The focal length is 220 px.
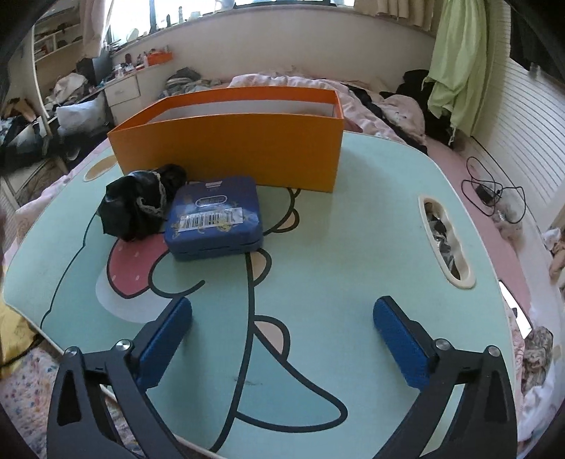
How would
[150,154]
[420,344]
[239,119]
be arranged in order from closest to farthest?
1. [420,344]
2. [239,119]
3. [150,154]

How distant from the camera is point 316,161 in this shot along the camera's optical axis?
158 millimetres

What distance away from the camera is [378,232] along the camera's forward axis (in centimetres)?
15.3

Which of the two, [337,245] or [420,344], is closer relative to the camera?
[420,344]

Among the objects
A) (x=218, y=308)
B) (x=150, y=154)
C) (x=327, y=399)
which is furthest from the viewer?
(x=150, y=154)

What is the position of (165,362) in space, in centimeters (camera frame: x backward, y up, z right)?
(-7.0, -5.4, -4.9)

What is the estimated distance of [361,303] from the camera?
0.12m

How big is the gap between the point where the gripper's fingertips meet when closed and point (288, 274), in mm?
13

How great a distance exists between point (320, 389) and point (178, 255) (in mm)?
116

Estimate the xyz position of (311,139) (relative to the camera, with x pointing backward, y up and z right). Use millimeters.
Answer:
(-145, 69, 21)

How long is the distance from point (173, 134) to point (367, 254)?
180 millimetres

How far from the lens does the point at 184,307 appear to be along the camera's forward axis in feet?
0.33

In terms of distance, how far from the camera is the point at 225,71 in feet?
3.70

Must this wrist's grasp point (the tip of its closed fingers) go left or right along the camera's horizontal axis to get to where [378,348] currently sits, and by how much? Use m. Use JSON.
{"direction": "right", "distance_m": 0.051}

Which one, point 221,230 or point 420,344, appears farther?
point 221,230

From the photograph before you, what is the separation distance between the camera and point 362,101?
2.094 ft

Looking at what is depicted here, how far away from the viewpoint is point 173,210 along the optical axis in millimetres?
135

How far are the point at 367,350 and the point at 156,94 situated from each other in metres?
1.68

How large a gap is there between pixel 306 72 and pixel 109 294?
1.44m

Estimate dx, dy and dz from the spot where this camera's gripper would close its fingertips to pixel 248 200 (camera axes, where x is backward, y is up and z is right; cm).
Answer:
(-1.0, 5.9, -2.3)

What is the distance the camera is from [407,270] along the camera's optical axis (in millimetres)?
130

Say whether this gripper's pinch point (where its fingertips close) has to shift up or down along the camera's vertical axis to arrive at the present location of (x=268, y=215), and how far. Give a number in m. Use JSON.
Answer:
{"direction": "up", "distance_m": 0.052}

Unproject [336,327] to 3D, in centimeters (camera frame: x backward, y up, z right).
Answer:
(-10.8, -5.0, 2.9)

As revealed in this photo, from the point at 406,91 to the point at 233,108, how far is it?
3.648ft

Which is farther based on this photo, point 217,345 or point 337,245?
point 337,245

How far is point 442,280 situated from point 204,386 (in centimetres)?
16.6

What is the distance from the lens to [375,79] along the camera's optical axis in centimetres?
97.2
